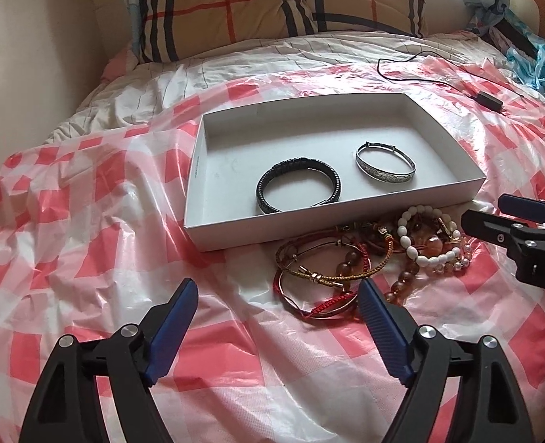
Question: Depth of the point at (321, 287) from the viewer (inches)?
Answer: Approximately 6.7 in

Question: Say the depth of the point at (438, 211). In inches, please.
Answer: Approximately 7.3 in

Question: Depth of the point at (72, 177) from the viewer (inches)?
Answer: Approximately 10.1 in

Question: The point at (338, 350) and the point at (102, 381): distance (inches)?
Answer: Approximately 6.5 in

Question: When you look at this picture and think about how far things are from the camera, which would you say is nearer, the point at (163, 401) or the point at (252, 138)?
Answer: The point at (163, 401)

